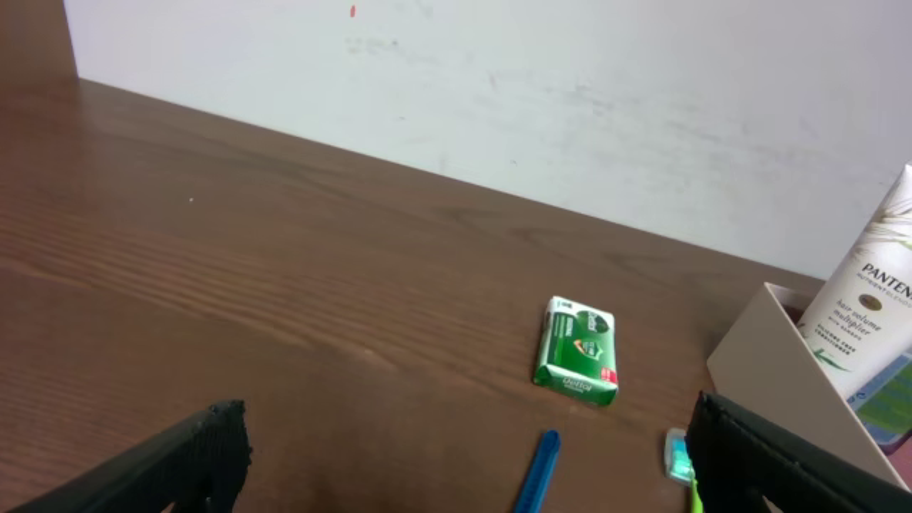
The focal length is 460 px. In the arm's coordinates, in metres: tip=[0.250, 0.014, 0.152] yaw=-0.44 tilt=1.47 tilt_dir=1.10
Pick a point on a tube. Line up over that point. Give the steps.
Tube: pixel (857, 319)
Where the gripper would land: below the picture
Offset right in the picture: about 0.277 m
Offset up in the picture: about 0.166 m
Picture right, in the arm's axes = (cos(yaw), sin(yaw)) = (cos(-0.44), sin(-0.44)) = (0.905, -0.426)
Picture up, in the arm's axes = (-sin(yaw), cos(yaw)) = (0.426, 0.905)
Move = offset right * picture right + offset up * picture up = 0.277 * (0.905, -0.426) + 0.166 * (0.426, 0.905) = (0.321, 0.032) m
Goal = tip + move = (0.250, 0.014) + (0.321, 0.032) = (0.571, 0.046) m
Length of the move = sqrt(0.321^2 + 0.032^2) = 0.323 m
Lined up before the move (within 0.02 m)? 0.323 >= 0.02, so no
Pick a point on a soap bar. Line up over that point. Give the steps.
Soap bar: pixel (574, 365)
Where the gripper would land: below the picture
Offset right in the picture: about 0.123 m
Offset up in the picture: about 0.177 m
Picture right, in the arm's axes = (cos(yaw), sin(yaw)) = (cos(-0.44), sin(-0.44)) = (0.905, -0.426)
Picture up, in the arm's axes = (-sin(yaw), cos(yaw)) = (0.426, 0.905)
Move = offset right * picture right + offset up * picture up = 0.123 * (0.905, -0.426) + 0.177 * (0.426, 0.905) = (0.187, 0.108) m
Goal = tip + move = (0.250, 0.014) + (0.187, 0.108) = (0.437, 0.122) m
Length of the move = sqrt(0.187^2 + 0.108^2) = 0.216 m
Lined up before the move (within 0.02 m)? 0.216 >= 0.02, so no
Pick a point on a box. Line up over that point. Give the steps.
Box: pixel (767, 375)
Where the gripper would land: below the picture
Offset right in the picture: about 0.254 m
Offset up in the picture: about 0.169 m
Picture right, in the arm's axes = (cos(yaw), sin(yaw)) = (cos(-0.44), sin(-0.44)) = (0.905, -0.426)
Picture up, in the arm's axes = (-sin(yaw), cos(yaw)) = (0.426, 0.905)
Move = offset right * picture right + offset up * picture up = 0.254 * (0.905, -0.426) + 0.169 * (0.426, 0.905) = (0.302, 0.045) m
Goal = tip + move = (0.250, 0.014) + (0.302, 0.045) = (0.552, 0.059) m
Length of the move = sqrt(0.302^2 + 0.045^2) = 0.305 m
Lined up before the move (within 0.02 m)? 0.305 >= 0.02, so no
